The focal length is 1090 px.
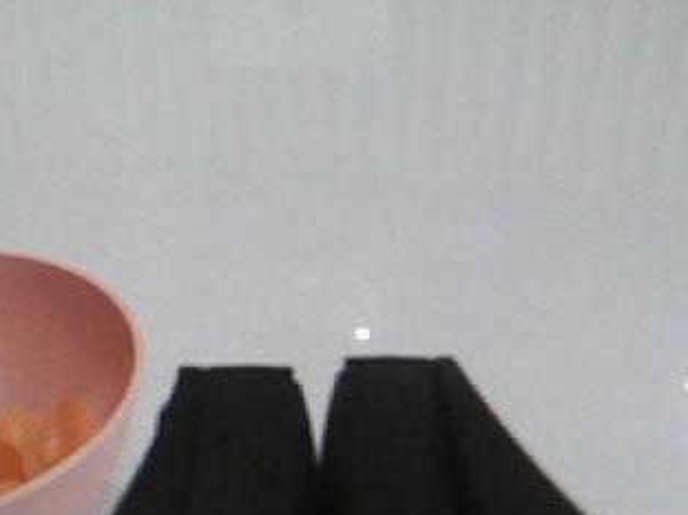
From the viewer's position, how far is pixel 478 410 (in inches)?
4.37

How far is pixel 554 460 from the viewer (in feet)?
1.293

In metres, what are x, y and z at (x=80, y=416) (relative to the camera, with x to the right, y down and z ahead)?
(-0.088, 0.053, 0.368)

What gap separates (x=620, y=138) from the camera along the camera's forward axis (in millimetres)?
627

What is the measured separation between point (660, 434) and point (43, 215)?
29.1 cm

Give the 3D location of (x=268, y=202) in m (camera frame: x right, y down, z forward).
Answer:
(-0.037, -0.027, 0.541)

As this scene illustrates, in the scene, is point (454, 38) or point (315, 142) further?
point (454, 38)

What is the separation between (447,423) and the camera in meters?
0.110

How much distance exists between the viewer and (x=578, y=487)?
38.3 cm

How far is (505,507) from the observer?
0.093 m

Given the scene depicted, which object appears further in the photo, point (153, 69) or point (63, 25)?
point (63, 25)

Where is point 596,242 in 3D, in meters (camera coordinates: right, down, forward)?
(0.119, -0.008, 0.526)

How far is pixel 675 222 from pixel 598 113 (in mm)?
129

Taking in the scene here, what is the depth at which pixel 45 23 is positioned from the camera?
73.9 centimetres

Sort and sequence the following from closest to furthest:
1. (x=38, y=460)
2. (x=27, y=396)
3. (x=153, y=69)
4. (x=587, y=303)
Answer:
(x=38, y=460), (x=27, y=396), (x=587, y=303), (x=153, y=69)

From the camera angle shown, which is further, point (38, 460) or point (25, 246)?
point (25, 246)

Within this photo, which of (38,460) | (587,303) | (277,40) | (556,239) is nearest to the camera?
(38,460)

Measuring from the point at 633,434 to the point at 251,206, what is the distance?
215 mm

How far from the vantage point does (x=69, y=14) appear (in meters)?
0.759

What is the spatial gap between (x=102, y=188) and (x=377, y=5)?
34.0 cm

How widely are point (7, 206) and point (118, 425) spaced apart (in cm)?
24.2

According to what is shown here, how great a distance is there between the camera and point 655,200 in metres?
0.566

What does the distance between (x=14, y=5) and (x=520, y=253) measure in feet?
1.464
